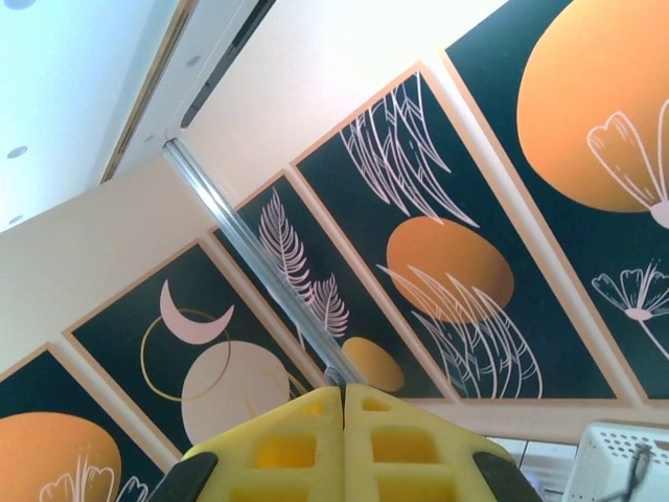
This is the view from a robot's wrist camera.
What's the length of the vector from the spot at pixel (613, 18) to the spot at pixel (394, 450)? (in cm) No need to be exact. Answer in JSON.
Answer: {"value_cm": 51}
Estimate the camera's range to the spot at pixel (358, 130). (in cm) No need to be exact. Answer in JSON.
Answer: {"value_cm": 65}
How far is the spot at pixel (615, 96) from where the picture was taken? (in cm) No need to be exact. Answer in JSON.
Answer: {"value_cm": 44}
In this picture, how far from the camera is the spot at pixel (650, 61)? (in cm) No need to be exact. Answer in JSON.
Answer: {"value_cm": 41}
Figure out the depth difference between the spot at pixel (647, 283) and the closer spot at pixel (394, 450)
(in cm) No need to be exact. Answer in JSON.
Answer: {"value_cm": 46}
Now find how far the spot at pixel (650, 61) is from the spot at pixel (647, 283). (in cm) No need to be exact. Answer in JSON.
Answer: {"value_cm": 28}
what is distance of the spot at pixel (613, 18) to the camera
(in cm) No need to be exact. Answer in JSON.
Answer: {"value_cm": 41}
